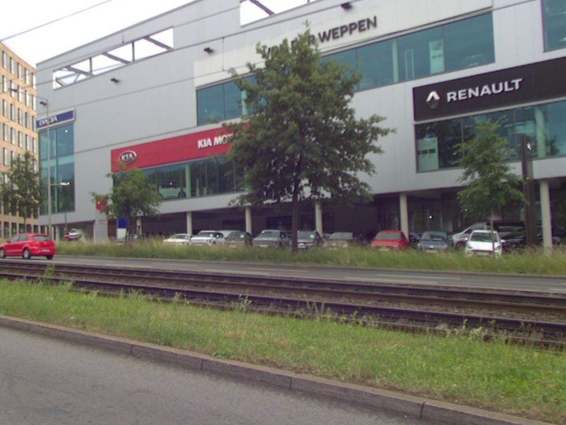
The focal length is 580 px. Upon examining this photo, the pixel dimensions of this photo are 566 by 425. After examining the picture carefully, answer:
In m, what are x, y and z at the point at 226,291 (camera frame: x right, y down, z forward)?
(-1.42, 1.88, 14.09)

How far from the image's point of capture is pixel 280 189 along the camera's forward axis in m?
28.8

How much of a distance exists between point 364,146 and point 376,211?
24.2m

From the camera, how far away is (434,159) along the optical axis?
1859 inches

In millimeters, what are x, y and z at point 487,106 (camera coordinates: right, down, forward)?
(11406, -5843, 34022)

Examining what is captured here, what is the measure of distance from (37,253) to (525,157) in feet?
83.7

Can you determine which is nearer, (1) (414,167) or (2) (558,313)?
(2) (558,313)

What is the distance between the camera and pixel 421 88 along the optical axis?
36.1 metres

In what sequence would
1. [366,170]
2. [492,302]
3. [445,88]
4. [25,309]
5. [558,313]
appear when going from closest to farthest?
[25,309], [558,313], [492,302], [366,170], [445,88]

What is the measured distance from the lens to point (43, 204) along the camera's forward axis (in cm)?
4299

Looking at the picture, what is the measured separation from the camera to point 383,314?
10049 mm

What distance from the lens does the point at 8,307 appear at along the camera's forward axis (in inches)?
356

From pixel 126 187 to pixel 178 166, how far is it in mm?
12525

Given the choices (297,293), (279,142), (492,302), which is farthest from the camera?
(279,142)

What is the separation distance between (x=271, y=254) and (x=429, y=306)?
18.7m

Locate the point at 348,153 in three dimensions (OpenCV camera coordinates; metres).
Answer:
(2.99, -2.66, 27.30)

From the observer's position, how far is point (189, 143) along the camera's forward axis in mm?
46126

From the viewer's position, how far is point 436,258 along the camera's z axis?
2589 centimetres

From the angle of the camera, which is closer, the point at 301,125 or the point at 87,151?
the point at 301,125

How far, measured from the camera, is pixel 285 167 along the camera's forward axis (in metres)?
30.0

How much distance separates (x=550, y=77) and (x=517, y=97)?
1730 millimetres

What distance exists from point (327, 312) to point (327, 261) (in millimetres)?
17086

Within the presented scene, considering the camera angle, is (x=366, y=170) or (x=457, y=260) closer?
(x=457, y=260)
